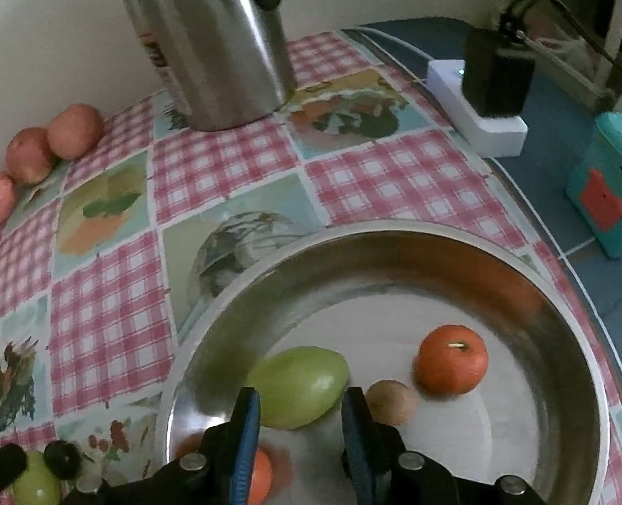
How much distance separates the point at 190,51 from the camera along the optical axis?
240mm

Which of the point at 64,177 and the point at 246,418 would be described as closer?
the point at 246,418

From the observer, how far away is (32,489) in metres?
0.13

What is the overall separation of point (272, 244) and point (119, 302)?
0.12 meters

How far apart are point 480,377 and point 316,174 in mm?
181

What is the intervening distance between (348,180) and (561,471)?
0.775ft

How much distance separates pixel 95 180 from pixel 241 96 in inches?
6.99

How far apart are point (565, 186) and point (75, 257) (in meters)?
0.43

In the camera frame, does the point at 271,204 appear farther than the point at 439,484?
Yes

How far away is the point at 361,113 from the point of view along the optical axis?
0.29 m

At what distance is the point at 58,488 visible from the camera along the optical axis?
147 millimetres

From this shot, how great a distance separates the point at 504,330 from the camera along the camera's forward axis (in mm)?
170

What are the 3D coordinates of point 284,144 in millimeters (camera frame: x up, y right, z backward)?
(93, -22, -282)

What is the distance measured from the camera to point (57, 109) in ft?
1.12

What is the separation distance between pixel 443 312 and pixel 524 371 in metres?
0.06

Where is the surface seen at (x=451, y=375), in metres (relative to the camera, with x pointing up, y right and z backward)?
(-0.056, 0.067, -0.146)

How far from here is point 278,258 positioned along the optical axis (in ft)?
0.61

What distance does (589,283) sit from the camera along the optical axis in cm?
18.3

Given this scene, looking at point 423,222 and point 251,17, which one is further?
point 251,17

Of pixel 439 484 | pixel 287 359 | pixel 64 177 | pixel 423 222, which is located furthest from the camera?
pixel 64 177

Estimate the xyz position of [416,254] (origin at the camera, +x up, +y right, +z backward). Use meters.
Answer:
(0.000, 0.060, -0.187)

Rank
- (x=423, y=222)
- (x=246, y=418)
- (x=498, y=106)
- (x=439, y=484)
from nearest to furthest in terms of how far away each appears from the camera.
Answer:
(x=439, y=484) < (x=246, y=418) < (x=423, y=222) < (x=498, y=106)

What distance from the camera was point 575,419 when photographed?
12.5cm
